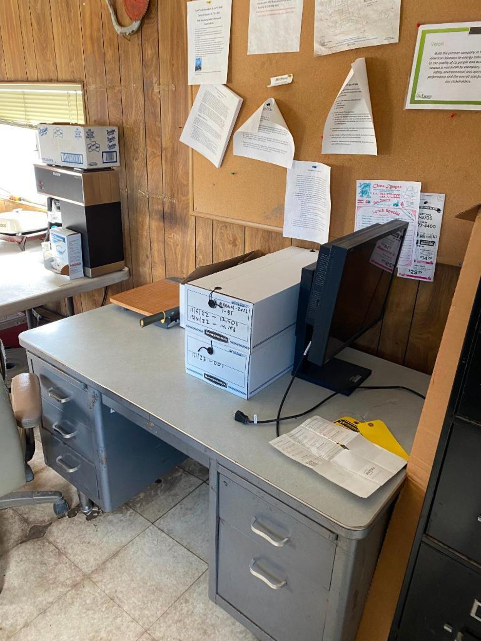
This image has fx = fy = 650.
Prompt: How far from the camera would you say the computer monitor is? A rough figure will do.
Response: I'd say 1.7 m.

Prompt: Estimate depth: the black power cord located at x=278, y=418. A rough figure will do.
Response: The depth is 1.7 m.

